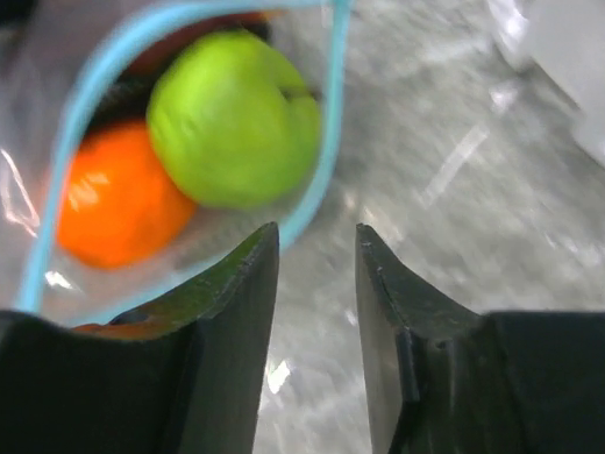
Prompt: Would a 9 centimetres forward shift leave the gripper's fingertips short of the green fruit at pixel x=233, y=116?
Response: no

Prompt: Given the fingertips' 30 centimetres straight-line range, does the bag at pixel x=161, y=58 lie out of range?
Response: no

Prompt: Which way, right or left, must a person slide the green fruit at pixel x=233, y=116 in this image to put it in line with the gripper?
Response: right

